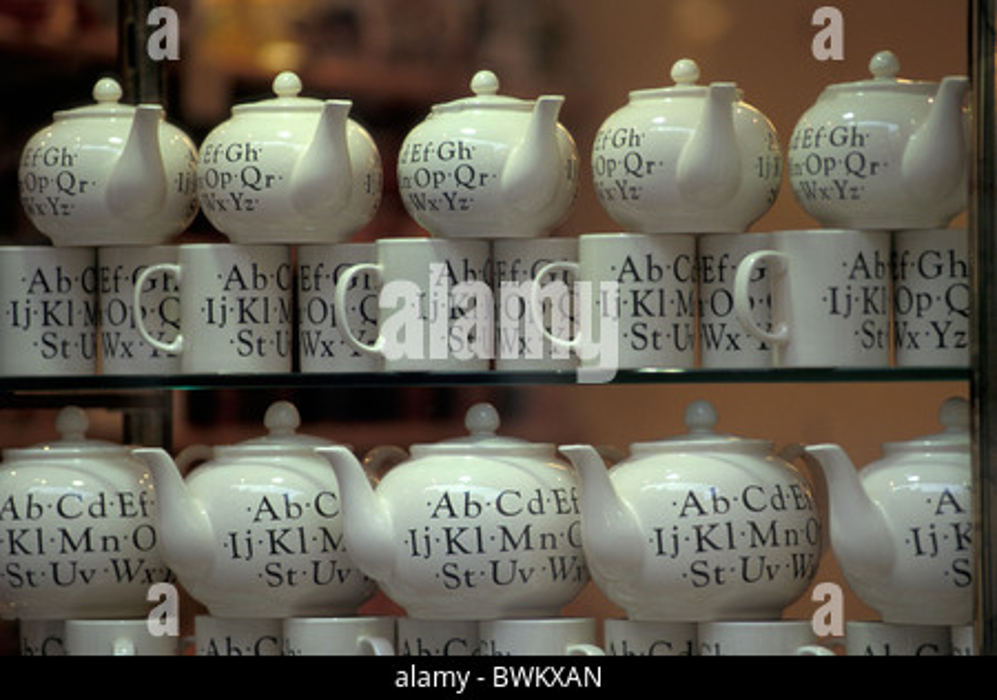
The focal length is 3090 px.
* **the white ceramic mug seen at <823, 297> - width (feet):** 0.4
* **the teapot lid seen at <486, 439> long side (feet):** 0.3
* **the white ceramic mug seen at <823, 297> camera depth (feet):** 7.3
